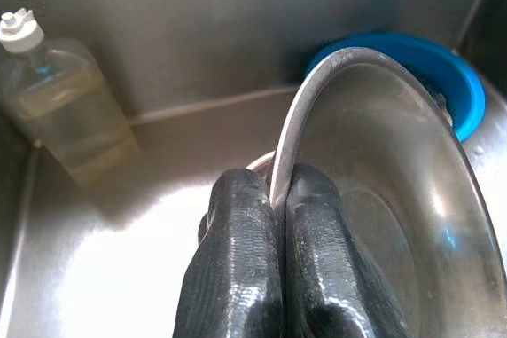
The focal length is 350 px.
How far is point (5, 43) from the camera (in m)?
0.24
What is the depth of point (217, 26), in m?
0.33
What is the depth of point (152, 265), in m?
0.30
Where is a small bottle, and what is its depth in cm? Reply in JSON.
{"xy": [61, 104], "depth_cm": 28.1}
